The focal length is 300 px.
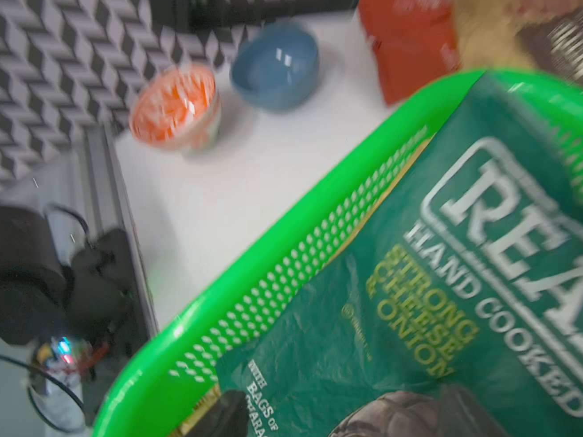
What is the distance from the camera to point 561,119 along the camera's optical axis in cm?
17.1

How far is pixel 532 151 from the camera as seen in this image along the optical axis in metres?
0.13

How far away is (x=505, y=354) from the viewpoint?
142mm

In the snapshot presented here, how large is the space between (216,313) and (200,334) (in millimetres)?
17

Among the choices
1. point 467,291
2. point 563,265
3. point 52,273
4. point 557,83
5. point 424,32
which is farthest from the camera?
point 424,32

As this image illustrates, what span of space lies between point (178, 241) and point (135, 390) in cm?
18.4

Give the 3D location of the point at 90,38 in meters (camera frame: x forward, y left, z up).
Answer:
(0.429, 0.261, 0.220)

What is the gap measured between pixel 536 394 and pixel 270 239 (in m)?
0.17

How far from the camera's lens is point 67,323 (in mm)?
271

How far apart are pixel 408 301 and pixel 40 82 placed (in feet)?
1.77

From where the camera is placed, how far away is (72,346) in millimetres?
301

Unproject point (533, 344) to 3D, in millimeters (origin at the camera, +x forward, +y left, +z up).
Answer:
(134, -120, -58)

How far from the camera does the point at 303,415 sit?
17.8 cm

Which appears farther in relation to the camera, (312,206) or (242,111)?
(242,111)

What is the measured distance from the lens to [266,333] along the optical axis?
0.21 metres

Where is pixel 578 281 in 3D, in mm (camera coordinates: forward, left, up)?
(124, -134, -27)

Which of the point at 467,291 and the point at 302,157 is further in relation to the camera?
the point at 302,157

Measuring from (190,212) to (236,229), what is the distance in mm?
72

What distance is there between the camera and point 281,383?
186 mm

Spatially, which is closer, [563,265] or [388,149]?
[563,265]

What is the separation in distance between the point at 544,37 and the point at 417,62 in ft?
0.38

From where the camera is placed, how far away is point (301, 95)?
1.203ft

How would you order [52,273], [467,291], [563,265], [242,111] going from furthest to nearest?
1. [242,111]
2. [52,273]
3. [467,291]
4. [563,265]
